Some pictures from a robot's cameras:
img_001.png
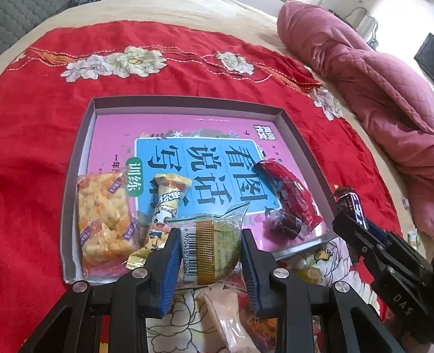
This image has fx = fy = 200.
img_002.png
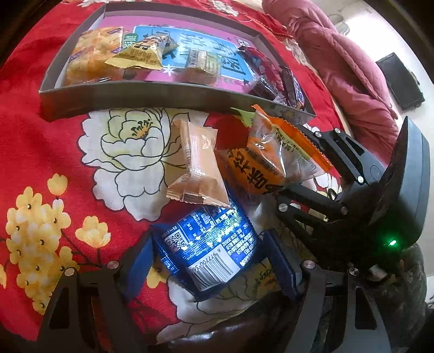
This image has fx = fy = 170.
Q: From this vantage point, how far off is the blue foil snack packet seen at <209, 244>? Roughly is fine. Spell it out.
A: Ten centimetres
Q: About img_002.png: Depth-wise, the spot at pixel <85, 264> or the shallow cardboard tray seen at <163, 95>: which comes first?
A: The spot at pixel <85, 264>
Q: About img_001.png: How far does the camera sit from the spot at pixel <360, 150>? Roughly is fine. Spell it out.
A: Forty-one centimetres
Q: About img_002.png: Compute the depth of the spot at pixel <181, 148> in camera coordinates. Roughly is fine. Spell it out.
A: Twelve centimetres
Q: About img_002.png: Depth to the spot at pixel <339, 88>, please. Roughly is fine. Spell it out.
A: Forty-one centimetres
